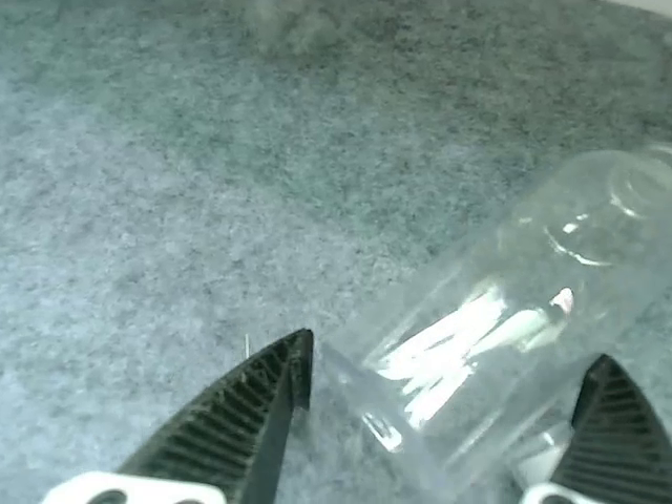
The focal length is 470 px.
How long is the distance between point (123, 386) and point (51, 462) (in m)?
0.02

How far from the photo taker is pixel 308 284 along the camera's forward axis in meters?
0.15

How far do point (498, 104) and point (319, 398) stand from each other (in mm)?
129

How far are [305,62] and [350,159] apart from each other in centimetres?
5.6

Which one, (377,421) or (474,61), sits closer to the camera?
(377,421)

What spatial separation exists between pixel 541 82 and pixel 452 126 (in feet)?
0.14

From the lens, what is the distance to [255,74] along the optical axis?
19.5cm

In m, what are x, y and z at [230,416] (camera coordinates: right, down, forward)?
(-0.023, 0.032, 0.093)

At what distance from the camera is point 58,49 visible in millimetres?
205

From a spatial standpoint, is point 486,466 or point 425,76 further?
point 425,76

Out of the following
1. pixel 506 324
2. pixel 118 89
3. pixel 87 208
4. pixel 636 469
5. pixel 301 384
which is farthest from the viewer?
pixel 118 89

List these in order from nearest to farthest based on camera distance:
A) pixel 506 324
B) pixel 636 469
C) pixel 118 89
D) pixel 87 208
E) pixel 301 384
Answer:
pixel 636 469
pixel 301 384
pixel 506 324
pixel 87 208
pixel 118 89

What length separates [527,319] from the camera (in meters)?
0.14

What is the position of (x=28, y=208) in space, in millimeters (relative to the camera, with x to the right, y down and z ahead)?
(-109, -15, 162)

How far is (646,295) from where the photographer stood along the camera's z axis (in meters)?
0.14

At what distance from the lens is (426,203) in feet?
0.53

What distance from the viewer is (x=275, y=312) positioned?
0.466 ft

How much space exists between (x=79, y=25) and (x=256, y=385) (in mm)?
200

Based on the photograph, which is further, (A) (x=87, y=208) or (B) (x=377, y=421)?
(A) (x=87, y=208)

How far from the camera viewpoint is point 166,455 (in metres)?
0.08

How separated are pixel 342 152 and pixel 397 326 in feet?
0.23

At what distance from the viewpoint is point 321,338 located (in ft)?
0.45

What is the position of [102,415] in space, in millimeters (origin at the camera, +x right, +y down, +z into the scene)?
(-66, 44, 127)
